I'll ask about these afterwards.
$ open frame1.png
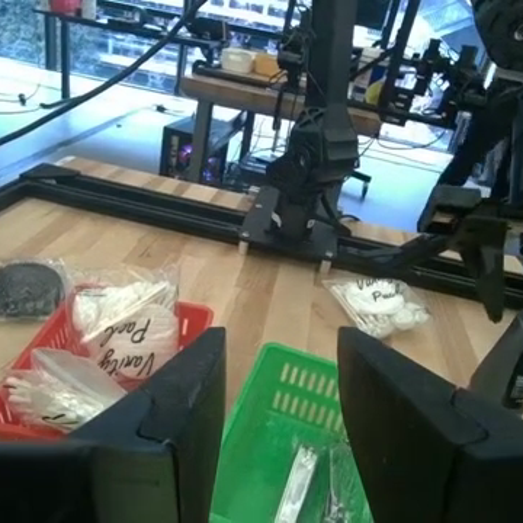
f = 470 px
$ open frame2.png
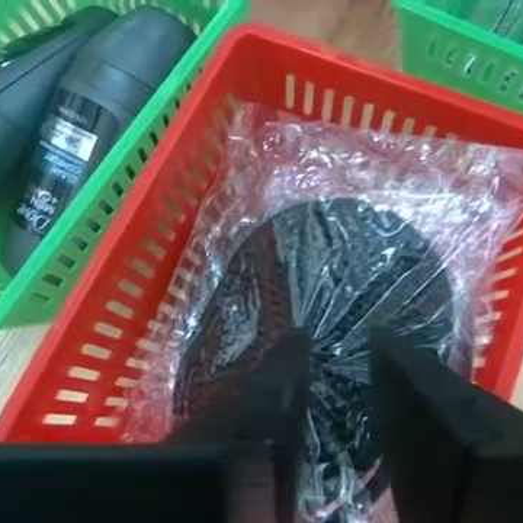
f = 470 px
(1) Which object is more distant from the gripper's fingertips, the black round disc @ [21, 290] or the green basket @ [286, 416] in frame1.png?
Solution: the black round disc
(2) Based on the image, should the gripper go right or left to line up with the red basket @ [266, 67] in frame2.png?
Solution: left
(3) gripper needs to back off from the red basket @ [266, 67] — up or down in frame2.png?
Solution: down
